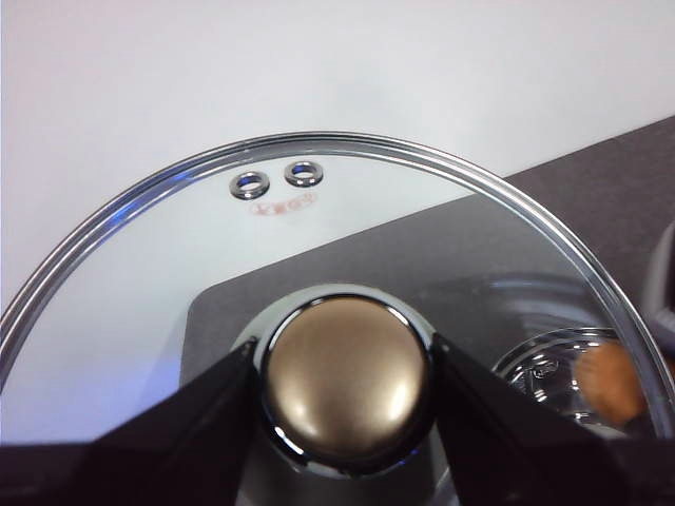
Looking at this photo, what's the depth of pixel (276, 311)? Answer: approximately 11.6 cm
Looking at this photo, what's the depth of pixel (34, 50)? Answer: approximately 60.4 cm
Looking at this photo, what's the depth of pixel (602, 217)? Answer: approximately 67.6 cm
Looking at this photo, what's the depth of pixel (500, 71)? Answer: approximately 73.9 cm
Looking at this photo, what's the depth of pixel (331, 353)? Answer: approximately 10.7 cm
